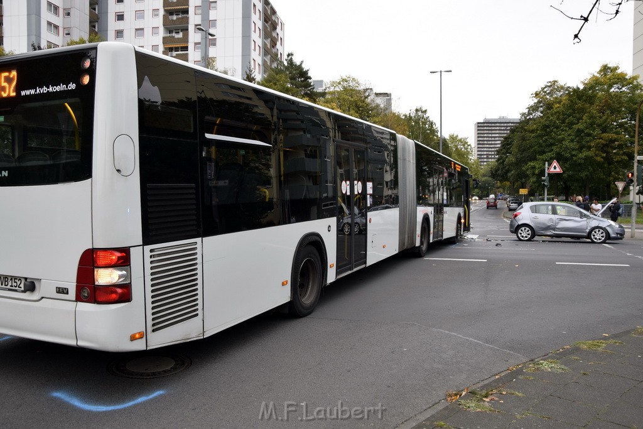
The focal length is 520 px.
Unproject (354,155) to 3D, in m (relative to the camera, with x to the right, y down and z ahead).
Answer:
(0.56, -1.01, 8.82)

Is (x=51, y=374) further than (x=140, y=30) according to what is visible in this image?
No

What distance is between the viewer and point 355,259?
28.6ft

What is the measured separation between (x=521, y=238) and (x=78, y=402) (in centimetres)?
1871

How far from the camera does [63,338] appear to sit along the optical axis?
4.18 m

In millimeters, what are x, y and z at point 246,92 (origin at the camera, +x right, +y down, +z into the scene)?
(-815, -1323, 5613)

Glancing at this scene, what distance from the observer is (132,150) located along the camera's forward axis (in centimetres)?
411

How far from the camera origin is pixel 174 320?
4.52m

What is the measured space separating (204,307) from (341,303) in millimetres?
3592

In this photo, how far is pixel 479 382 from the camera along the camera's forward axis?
456 cm

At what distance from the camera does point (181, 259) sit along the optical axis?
4.54m

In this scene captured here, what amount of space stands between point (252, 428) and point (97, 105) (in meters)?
2.72

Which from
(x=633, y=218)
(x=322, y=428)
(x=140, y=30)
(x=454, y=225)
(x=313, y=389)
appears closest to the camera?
(x=322, y=428)

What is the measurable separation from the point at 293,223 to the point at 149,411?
3.08 meters

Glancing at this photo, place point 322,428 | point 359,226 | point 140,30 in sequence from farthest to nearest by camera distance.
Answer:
point 140,30 > point 359,226 > point 322,428

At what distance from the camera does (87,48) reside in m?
4.14

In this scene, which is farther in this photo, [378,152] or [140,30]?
[140,30]

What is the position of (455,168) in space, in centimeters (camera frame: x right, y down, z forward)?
(456, -158, 1756)

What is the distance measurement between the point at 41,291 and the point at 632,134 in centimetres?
4741

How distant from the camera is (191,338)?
185 inches

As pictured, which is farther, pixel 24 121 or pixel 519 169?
pixel 519 169

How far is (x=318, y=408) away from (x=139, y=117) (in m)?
2.73

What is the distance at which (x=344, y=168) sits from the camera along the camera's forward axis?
8.33m
